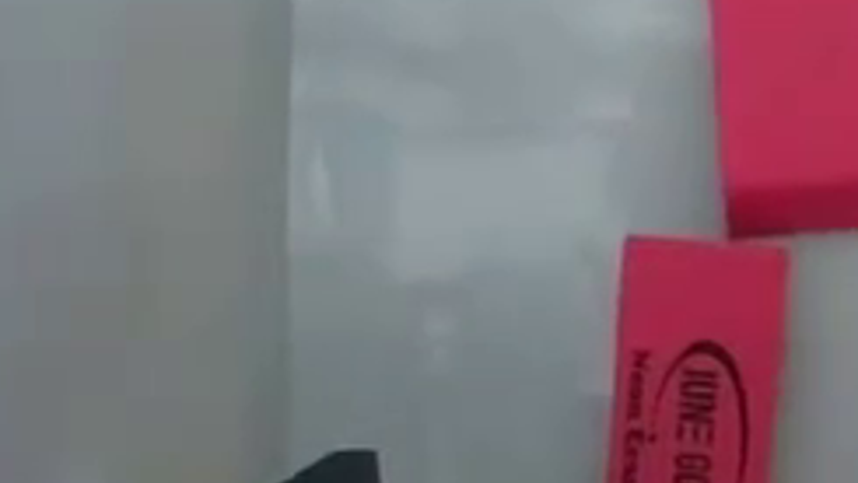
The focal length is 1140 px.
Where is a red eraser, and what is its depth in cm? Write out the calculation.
Position in the image: (702, 292)
Opposite edges: (609, 431), (773, 444)
Apparent span = sqrt((773 - 609)^2 + (444 - 431)^2) = 165 px
Actual span ≈ 2.0 cm
Distance = focal length * actual span / apparent span = 1140 * 2.0 / 165 = 13.8 cm
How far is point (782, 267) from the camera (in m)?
0.137
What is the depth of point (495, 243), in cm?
14.7
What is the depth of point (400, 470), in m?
0.153
